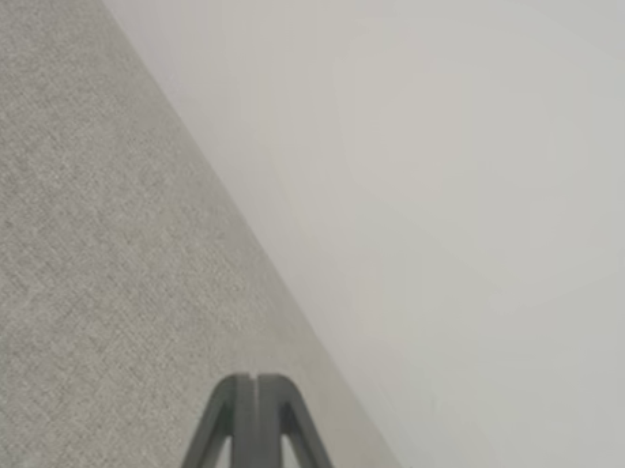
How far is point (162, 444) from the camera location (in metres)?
0.247

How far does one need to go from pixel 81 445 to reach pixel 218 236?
0.179 meters

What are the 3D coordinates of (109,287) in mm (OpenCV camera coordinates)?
(-82, 22, 264)

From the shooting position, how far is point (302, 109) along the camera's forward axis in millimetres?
589

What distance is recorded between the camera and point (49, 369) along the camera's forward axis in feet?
0.709

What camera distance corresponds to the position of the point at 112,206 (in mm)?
295

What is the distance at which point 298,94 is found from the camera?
582mm

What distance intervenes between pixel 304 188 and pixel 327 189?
0.070 ft

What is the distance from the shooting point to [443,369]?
72.0 cm

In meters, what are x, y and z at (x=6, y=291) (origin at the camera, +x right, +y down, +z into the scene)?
(-0.102, 0.019, 0.215)

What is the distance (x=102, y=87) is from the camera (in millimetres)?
340

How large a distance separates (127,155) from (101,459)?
16.1 centimetres

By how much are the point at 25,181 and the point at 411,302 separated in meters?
0.486

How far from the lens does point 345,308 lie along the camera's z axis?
0.692 m

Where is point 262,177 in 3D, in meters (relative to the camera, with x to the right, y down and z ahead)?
(-0.048, -0.051, 0.624)

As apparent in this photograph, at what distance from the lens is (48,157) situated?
0.883 feet

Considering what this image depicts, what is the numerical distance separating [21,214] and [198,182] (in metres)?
0.157
